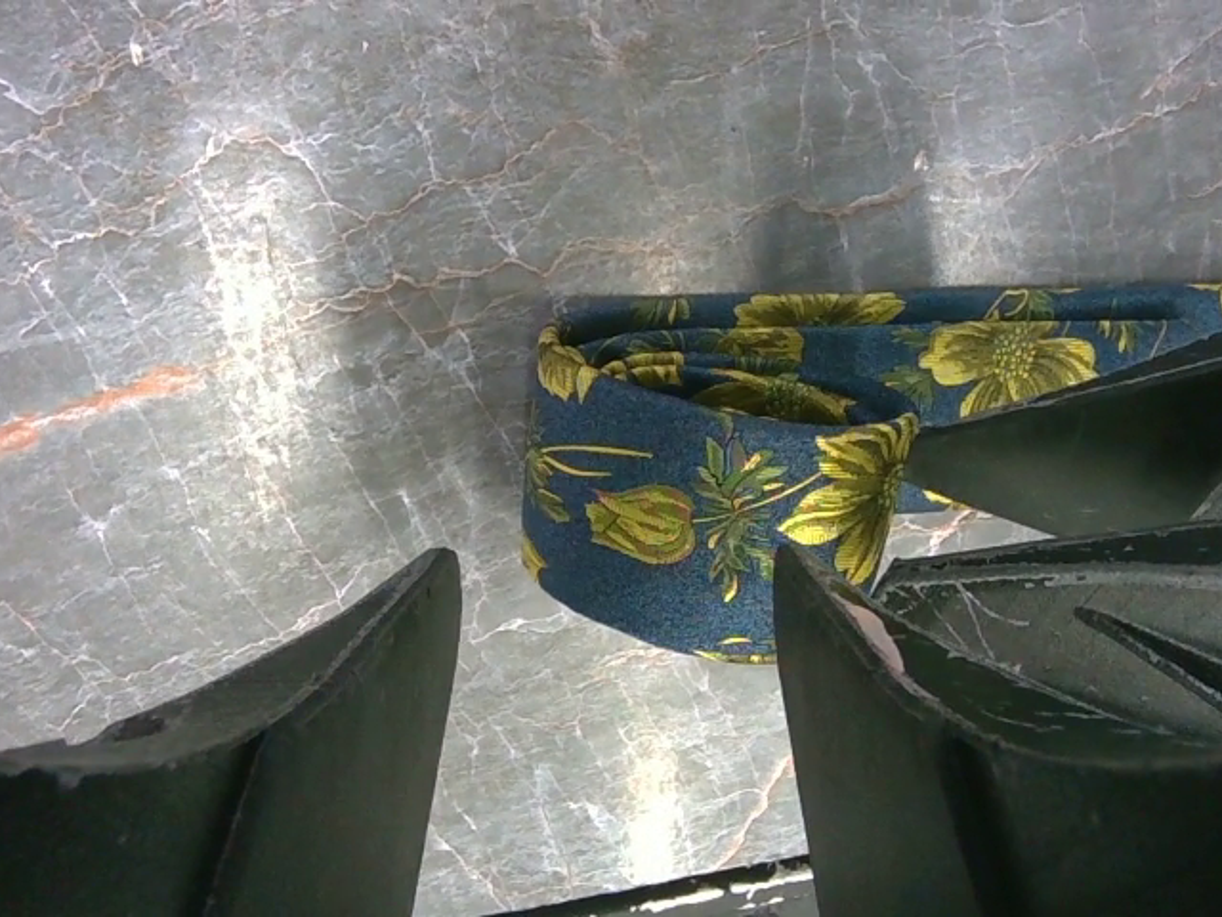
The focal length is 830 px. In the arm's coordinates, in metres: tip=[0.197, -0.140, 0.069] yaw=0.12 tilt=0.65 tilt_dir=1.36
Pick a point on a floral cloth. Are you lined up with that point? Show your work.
Floral cloth: at (692, 373)
Where the gripper would land, going straight down: (591, 528)
Offset right in the picture ~ 0.025 m
Offset up in the picture ~ 0.028 m
Picture right, in the arm's axes = (cos(yaw), sin(yaw)) = (cos(0.12), sin(0.12)) = (0.993, 0.120)
Picture up, in the arm's axes = (-sin(yaw), cos(yaw)) = (-0.120, 0.993)
Move = offset right * picture right + offset up * picture up = 0.025 * (0.993, 0.120) + 0.028 * (-0.120, 0.993) = (0.021, 0.031) m
Goal = tip + move = (0.197, -0.140) + (0.021, 0.031) = (0.218, -0.109) m
Length of the move = sqrt(0.021**2 + 0.031**2) = 0.037 m
Lined up (within 0.02 m)? 0.037 >= 0.02, so no
